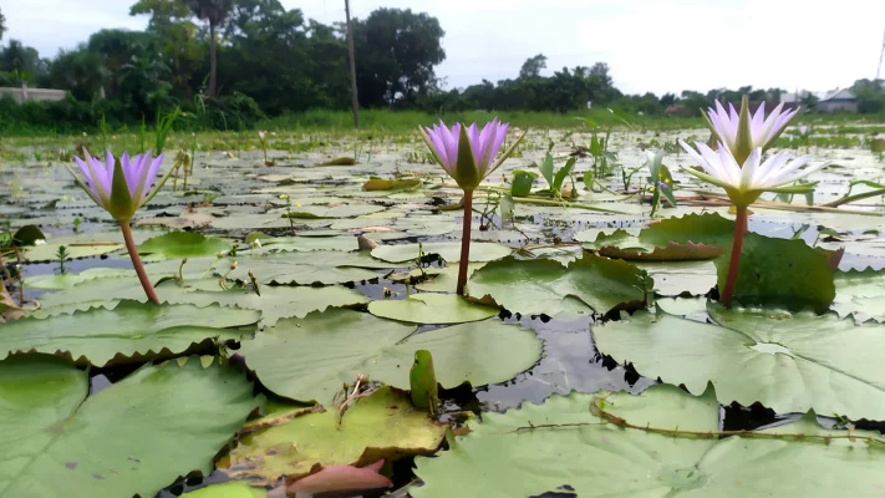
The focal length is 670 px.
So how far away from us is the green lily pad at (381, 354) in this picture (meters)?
About 0.579 m

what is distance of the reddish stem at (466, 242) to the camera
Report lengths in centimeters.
About 69.4 cm

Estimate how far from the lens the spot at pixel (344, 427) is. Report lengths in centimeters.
About 47.3 cm

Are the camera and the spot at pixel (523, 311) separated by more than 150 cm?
No

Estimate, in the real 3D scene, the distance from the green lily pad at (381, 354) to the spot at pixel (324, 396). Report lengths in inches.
About 3.1 in

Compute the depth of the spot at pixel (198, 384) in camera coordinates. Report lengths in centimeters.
About 50.6 cm

